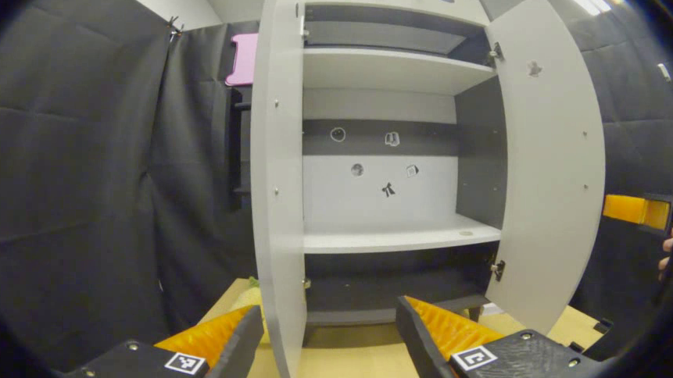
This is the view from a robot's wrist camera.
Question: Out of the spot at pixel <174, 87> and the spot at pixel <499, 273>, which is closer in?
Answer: The spot at pixel <499, 273>

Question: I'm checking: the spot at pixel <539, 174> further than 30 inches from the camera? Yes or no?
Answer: No

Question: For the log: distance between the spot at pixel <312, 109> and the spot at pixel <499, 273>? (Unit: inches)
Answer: ~24.5 inches

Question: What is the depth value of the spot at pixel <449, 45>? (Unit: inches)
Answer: ~20.9 inches

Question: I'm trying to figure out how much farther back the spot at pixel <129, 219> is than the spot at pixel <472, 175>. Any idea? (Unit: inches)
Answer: ~4.9 inches

